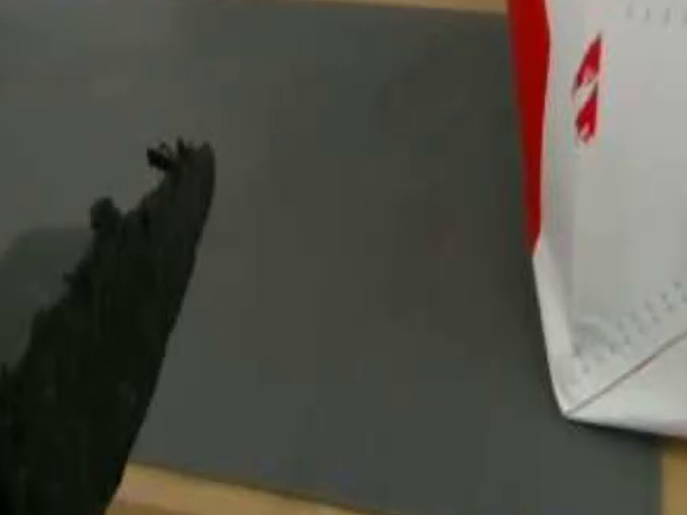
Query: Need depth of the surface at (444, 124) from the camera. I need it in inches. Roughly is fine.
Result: 16 in
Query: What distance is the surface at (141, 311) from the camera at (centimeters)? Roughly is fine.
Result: 11 cm
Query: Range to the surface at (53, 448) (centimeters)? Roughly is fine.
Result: 9 cm
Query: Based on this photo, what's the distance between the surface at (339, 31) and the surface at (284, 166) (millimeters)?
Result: 176 mm
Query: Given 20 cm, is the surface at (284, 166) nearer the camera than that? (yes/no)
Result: No
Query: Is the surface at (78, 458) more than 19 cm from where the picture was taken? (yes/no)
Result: No
